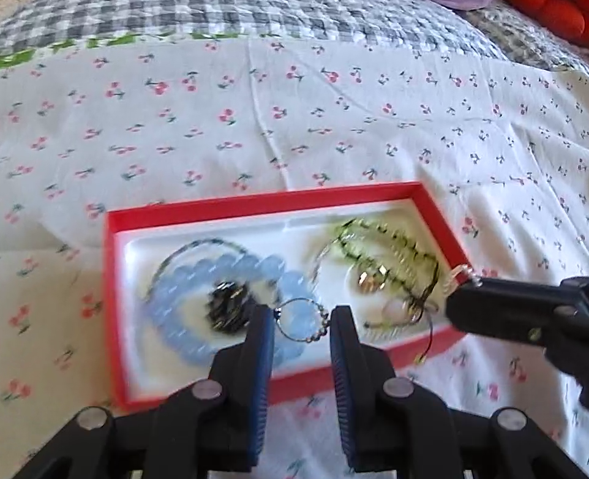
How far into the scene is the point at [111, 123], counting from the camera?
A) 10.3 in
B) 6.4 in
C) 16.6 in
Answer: A
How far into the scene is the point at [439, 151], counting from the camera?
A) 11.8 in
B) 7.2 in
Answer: A
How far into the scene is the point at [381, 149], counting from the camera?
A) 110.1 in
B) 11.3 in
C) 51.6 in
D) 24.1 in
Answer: B
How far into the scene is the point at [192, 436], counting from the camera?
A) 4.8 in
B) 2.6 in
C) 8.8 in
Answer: B
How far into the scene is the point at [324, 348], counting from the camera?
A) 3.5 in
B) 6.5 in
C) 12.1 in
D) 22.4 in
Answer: B
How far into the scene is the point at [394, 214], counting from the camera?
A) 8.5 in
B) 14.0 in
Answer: A
